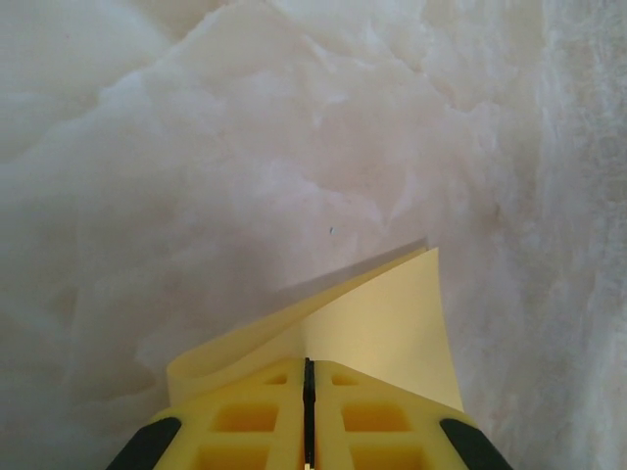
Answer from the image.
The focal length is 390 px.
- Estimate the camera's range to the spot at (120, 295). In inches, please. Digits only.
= 3.0
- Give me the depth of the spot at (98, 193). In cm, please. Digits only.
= 7.5
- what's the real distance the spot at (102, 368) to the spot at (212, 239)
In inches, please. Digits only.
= 1.3
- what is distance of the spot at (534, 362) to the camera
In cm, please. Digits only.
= 17.8
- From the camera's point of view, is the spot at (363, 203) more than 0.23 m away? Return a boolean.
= False
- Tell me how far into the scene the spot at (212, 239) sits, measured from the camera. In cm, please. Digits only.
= 8.8
